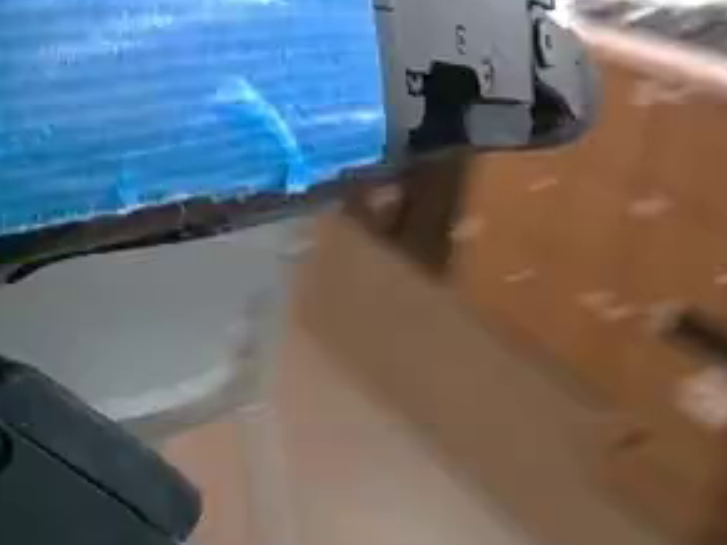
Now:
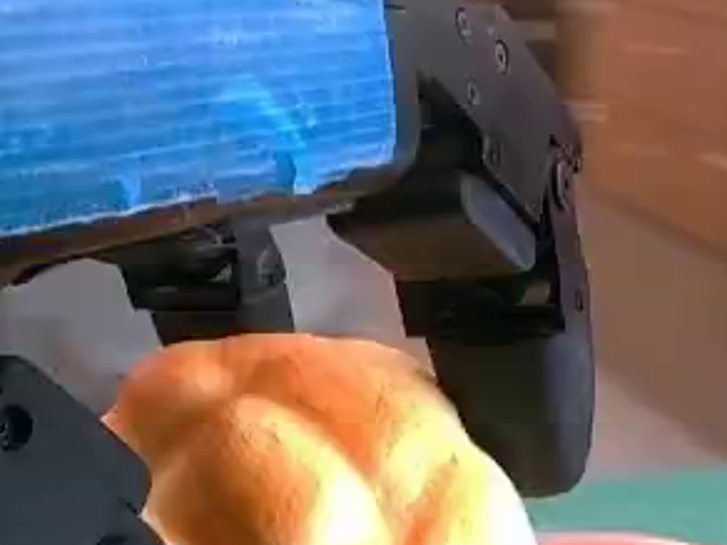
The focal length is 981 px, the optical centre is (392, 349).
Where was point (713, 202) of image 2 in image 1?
[582, 335]
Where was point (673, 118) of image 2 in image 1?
[555, 252]
